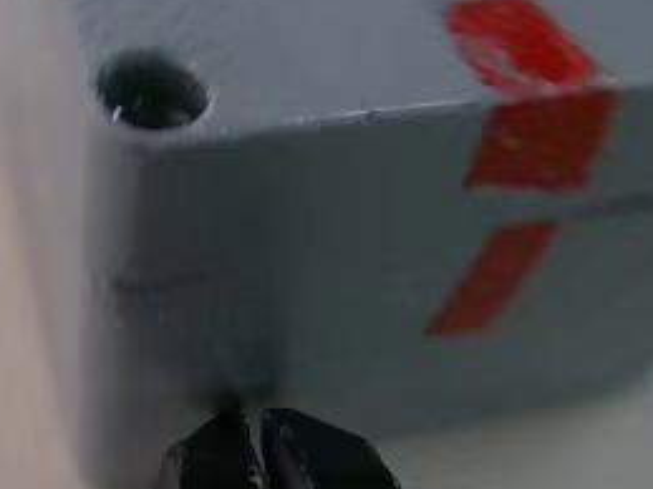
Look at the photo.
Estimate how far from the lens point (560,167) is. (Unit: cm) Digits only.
8.5

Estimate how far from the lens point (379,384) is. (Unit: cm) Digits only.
10.5

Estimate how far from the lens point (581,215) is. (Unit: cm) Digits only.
9.2

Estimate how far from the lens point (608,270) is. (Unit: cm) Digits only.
10.2

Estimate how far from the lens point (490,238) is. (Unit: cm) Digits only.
9.0

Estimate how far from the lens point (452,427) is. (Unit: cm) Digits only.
12.3

